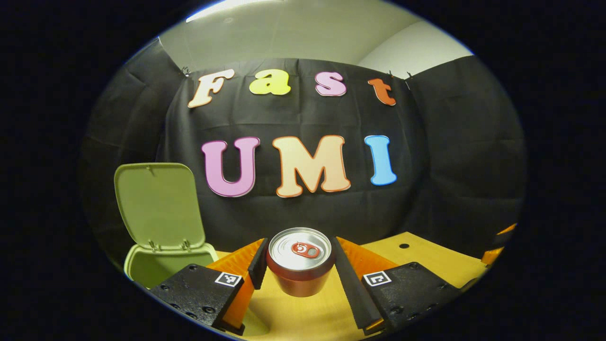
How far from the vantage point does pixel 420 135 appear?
664mm

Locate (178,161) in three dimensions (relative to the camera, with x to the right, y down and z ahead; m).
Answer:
(-0.657, -0.064, 0.590)

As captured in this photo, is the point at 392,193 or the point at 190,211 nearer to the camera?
the point at 190,211

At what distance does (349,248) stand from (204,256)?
0.303m

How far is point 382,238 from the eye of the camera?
26.29 inches

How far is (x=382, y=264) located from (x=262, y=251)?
0.100 meters

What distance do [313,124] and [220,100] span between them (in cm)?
53.1

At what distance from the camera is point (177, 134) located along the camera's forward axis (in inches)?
23.34

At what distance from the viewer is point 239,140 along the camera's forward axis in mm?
628

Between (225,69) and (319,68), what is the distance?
616mm

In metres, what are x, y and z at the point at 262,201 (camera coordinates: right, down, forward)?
(-0.177, 0.148, 0.635)

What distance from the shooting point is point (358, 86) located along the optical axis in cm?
71.8

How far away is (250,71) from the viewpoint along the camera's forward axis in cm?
68.2

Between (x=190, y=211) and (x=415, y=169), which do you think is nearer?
(x=190, y=211)

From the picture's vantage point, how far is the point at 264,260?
0.112 m

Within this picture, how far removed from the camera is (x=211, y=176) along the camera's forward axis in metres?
0.608
